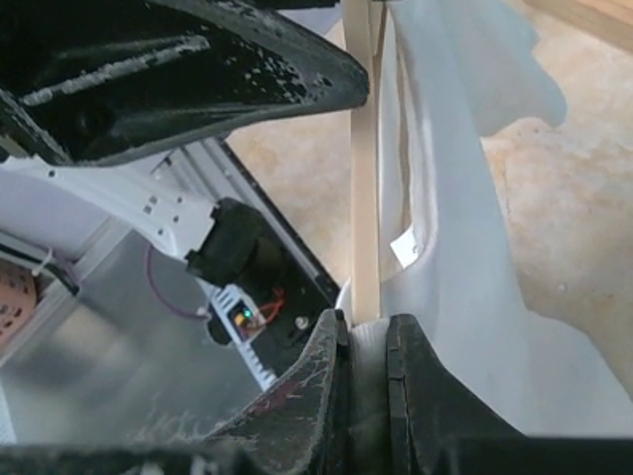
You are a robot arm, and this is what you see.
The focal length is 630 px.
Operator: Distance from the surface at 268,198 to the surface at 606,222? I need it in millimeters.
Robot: distance from the surface at 606,222 to the surface at 268,198 is roughly 424 mm
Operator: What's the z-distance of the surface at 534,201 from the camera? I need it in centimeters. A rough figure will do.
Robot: The surface at 534,201 is at a depth of 61 cm.
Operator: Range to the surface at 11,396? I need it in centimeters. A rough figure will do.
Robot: The surface at 11,396 appears at a camera distance of 94 cm.
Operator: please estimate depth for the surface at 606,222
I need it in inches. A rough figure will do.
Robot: From the lens, the surface at 606,222 is about 22 in away.
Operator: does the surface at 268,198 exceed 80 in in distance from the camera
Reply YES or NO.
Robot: NO
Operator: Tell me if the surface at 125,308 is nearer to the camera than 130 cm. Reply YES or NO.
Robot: YES
